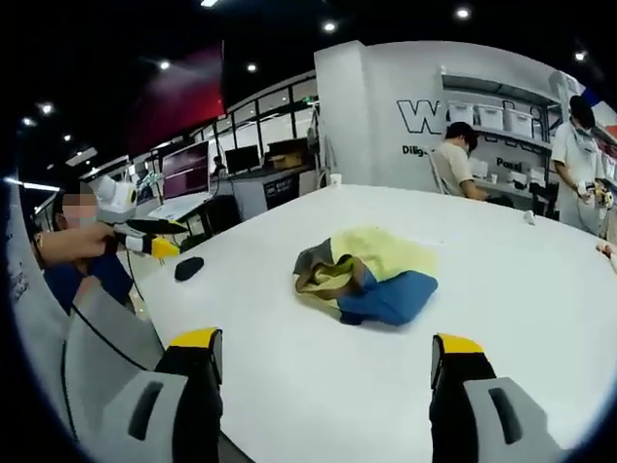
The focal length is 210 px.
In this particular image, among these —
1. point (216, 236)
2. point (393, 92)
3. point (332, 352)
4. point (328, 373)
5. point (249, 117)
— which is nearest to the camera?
point (328, 373)

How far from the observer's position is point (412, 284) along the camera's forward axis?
0.281m

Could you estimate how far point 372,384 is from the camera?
194 mm

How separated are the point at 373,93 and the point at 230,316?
9.890ft

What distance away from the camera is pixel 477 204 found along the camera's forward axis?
2.431 ft

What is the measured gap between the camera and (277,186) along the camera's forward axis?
2.464m

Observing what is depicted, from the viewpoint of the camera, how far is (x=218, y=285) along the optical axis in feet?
1.437

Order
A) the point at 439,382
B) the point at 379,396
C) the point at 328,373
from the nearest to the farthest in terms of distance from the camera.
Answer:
the point at 439,382, the point at 379,396, the point at 328,373

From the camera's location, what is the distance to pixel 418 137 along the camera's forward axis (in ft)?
7.269

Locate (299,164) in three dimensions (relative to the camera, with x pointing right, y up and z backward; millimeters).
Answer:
(-125, 917, -2710)

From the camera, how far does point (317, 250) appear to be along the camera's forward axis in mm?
413

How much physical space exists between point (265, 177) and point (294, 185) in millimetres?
452

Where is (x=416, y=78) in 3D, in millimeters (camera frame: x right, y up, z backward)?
(1366, 2042, -1866)

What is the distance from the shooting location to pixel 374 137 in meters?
2.468

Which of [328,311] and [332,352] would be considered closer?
[332,352]

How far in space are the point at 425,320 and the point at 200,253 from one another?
638 mm

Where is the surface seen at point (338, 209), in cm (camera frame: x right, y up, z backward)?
(12.1, 9.1, -82.3)

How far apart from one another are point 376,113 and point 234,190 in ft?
7.236

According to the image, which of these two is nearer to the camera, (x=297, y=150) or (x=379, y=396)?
(x=379, y=396)

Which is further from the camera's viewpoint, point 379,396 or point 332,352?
point 332,352

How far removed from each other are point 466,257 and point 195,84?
1.049m

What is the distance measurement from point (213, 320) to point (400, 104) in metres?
2.946

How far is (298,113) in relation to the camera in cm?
358.9
